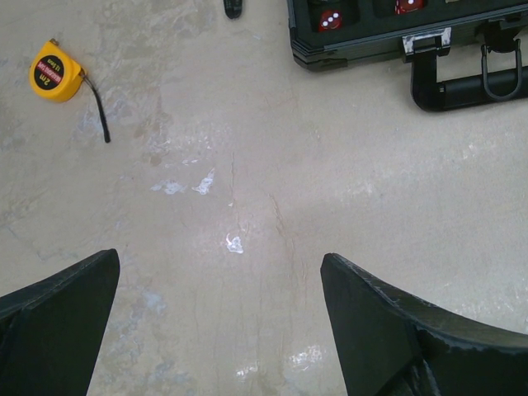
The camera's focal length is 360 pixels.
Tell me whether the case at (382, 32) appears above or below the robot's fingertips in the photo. above
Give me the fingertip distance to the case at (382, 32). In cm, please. 24.8
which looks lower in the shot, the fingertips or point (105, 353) point (105, 353)
